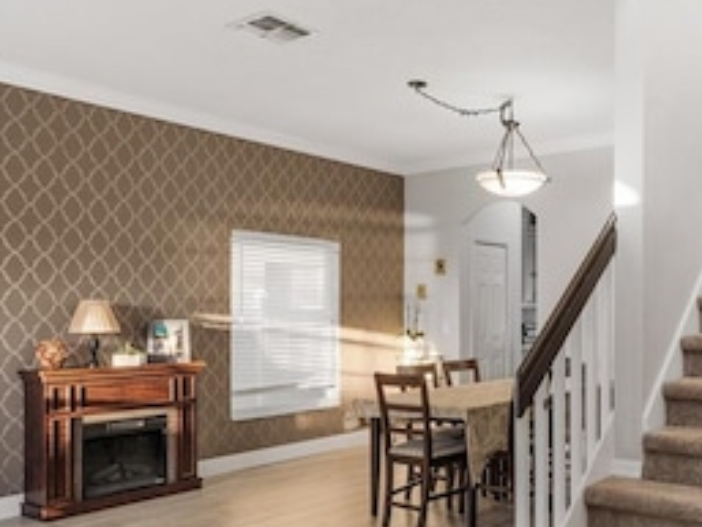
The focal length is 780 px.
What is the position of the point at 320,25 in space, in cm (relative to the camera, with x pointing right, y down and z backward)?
(-12, -129, -460)

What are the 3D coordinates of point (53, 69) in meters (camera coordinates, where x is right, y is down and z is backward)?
(-1.81, -1.19, -5.61)

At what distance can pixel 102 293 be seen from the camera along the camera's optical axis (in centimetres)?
590

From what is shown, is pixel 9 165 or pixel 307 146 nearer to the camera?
pixel 9 165

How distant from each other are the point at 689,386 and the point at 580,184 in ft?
13.8

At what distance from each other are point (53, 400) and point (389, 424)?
6.87ft

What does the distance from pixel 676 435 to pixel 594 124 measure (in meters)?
4.20

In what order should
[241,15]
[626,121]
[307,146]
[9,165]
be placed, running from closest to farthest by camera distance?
[626,121]
[241,15]
[9,165]
[307,146]

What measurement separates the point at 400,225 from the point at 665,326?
5063 millimetres

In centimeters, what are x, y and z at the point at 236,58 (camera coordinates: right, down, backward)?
(-65, -124, -522)

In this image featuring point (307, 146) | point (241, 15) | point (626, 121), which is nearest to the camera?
point (626, 121)

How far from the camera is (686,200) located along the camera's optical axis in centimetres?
340

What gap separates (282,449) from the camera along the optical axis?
6.92 metres

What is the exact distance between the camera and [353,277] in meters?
7.62

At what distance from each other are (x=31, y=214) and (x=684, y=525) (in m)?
4.59

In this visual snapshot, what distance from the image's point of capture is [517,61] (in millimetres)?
4989

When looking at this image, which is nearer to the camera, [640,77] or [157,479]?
[640,77]

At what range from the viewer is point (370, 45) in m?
4.85

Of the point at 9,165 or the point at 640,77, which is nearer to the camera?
the point at 640,77

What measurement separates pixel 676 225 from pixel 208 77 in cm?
345

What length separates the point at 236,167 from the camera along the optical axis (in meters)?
6.80

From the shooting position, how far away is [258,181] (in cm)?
694

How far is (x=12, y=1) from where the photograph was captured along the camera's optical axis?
4.51 m
